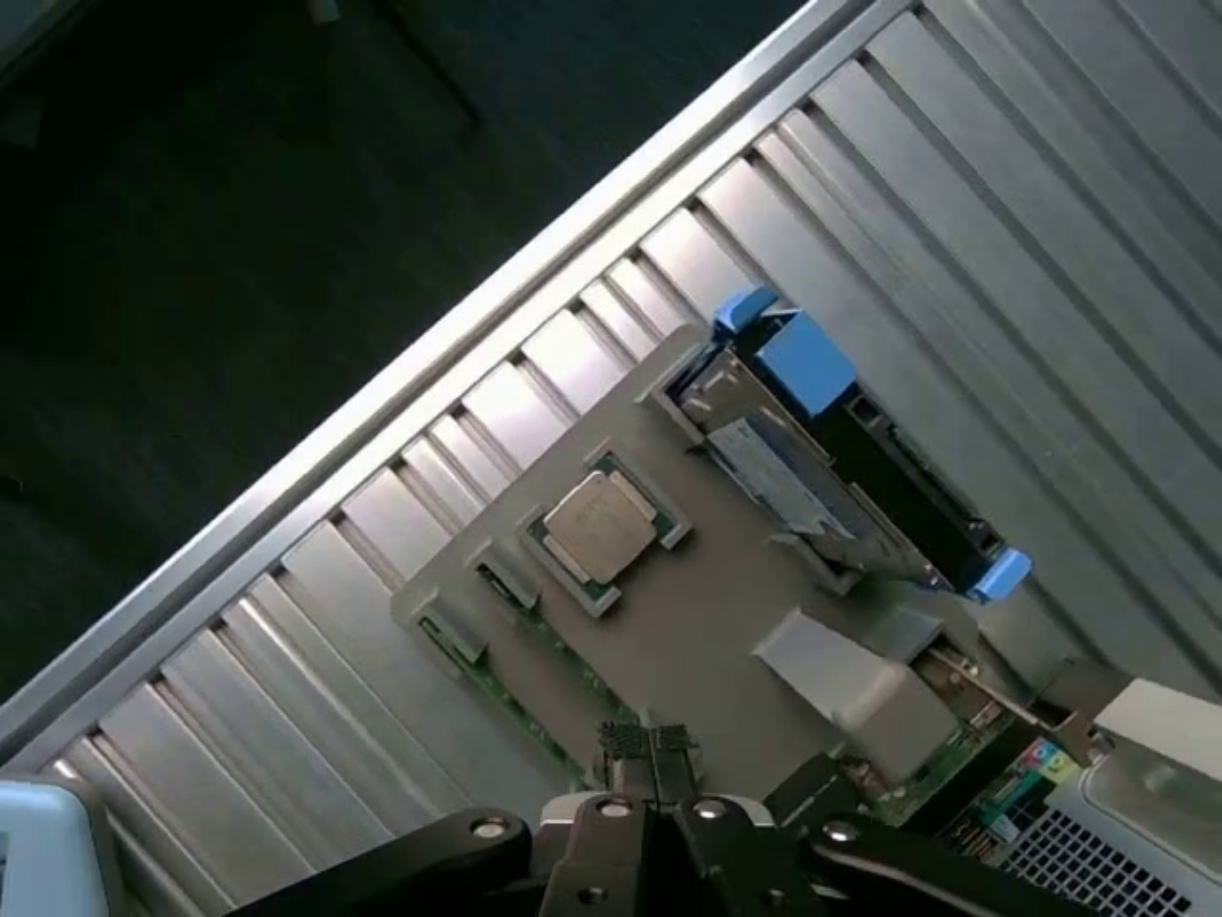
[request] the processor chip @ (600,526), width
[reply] 50 mm.
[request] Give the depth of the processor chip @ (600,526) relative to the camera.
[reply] 355 mm.
